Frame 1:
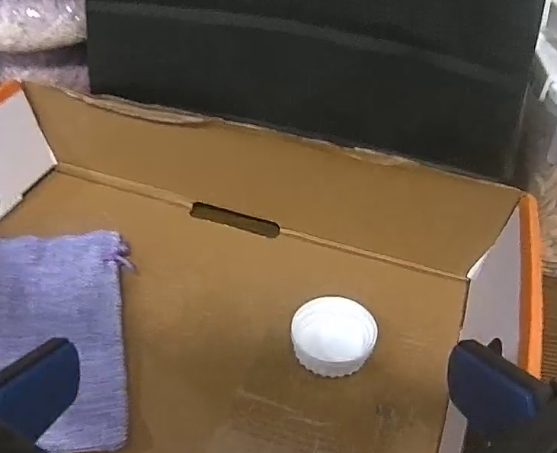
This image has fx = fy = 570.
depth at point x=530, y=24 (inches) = 9.2
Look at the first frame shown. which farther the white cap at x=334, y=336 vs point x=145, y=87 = point x=145, y=87
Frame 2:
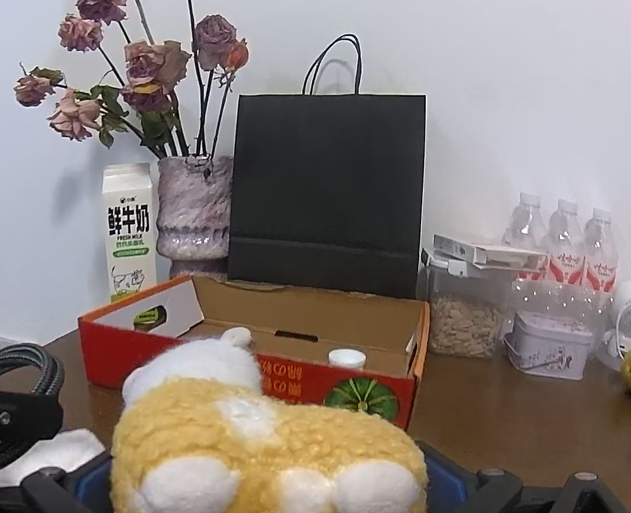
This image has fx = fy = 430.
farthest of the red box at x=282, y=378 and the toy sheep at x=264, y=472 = red box
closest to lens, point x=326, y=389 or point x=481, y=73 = point x=326, y=389
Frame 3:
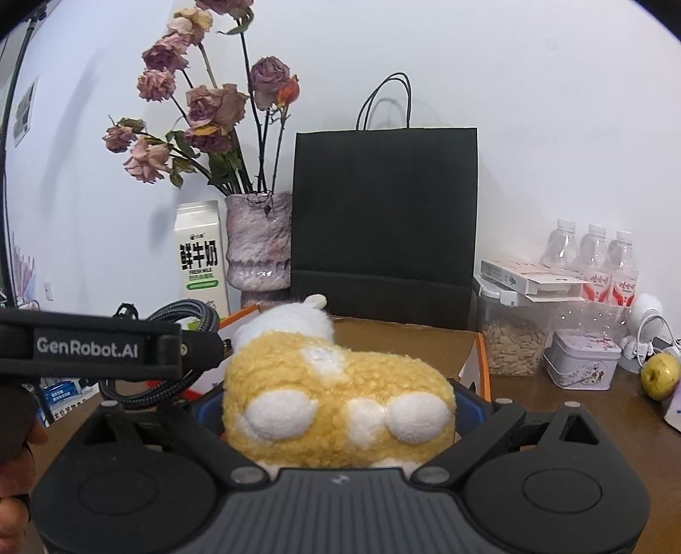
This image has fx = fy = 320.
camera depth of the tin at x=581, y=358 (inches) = 13.1
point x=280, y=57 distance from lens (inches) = 17.8
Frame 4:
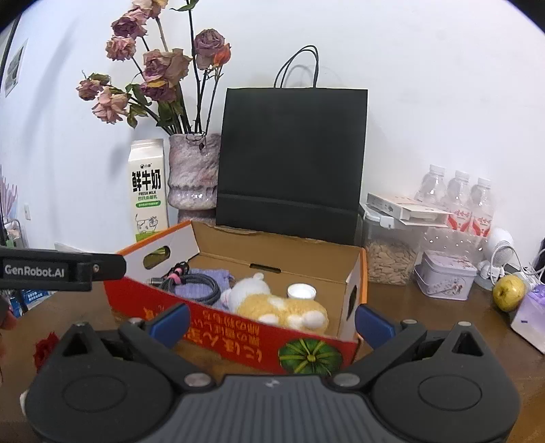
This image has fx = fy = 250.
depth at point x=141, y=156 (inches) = 16.4
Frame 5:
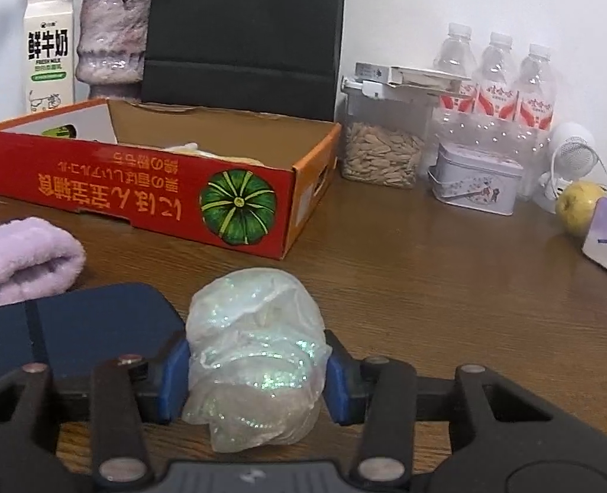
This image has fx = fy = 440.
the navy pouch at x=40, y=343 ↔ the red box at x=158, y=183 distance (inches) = 7.1
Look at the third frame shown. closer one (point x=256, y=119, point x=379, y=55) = point x=256, y=119
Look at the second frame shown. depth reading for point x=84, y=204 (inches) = 29.8
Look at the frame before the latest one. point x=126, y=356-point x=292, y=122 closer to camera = point x=126, y=356
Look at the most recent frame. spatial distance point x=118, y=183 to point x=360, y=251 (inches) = 8.1
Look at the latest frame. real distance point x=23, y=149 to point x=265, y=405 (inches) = 14.1
